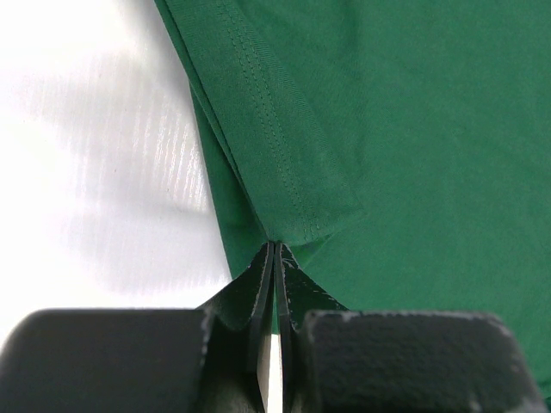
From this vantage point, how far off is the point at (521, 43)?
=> 0.193 metres
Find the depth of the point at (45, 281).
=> 0.149 metres
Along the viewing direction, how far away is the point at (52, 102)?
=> 0.138 metres
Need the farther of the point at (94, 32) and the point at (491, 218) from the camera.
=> the point at (491, 218)
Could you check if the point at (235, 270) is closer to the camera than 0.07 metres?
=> nope
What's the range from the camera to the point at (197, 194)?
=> 0.160 metres
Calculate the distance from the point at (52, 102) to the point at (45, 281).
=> 0.078 metres
